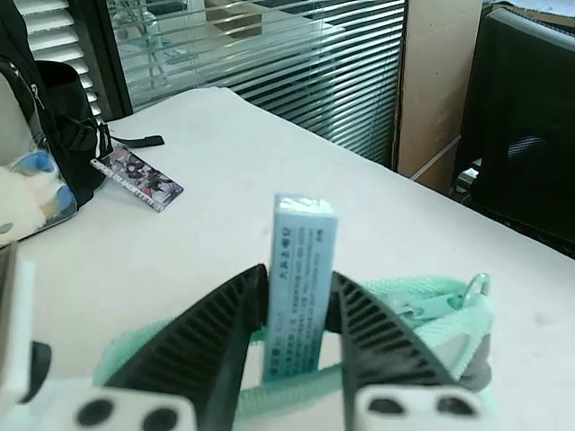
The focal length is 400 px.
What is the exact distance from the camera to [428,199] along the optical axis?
0.493 meters

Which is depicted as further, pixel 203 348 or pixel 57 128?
pixel 57 128

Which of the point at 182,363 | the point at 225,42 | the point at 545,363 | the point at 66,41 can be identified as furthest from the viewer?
the point at 225,42

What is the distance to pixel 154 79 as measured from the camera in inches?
30.10

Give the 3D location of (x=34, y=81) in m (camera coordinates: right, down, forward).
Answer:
(-0.271, -0.140, 0.421)

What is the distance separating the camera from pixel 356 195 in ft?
1.644

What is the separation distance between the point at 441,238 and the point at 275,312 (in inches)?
14.21

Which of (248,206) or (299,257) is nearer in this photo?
(299,257)

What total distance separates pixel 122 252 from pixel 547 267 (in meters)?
0.437

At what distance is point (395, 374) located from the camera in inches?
3.30

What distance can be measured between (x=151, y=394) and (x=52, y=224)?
45.7cm

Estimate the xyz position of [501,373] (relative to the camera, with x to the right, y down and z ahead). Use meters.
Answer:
(0.166, 0.128, 0.328)

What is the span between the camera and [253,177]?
531 mm

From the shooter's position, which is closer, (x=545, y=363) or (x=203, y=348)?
(x=203, y=348)

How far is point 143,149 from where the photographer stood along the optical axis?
579 mm

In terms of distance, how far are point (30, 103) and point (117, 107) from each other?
30.5 centimetres

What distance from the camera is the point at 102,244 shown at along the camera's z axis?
1.422 feet

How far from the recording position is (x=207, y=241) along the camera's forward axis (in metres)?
0.438

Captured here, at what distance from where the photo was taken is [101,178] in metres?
0.516

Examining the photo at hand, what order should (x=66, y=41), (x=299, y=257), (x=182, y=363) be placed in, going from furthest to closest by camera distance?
(x=66, y=41) > (x=299, y=257) > (x=182, y=363)

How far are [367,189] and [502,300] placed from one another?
0.198 m

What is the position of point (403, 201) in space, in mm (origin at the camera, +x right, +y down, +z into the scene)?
(131, -17, 491)

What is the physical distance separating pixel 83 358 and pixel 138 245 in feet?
0.432
